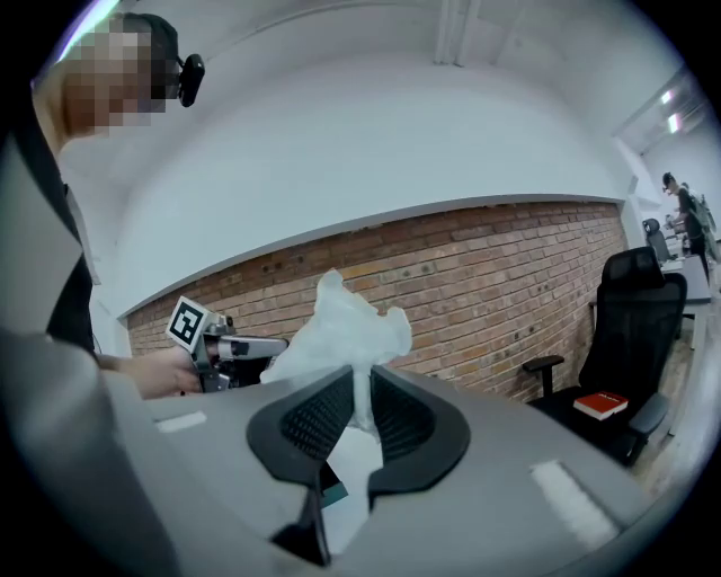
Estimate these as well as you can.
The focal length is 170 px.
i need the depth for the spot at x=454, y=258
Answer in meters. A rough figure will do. 0.70 meters
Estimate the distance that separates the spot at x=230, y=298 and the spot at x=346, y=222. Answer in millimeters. 734 millimeters
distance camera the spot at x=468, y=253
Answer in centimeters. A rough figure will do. 70 centimeters
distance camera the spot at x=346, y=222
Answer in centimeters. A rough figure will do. 62 centimeters
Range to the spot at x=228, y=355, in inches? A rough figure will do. 8 inches
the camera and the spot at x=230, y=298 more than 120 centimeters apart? no
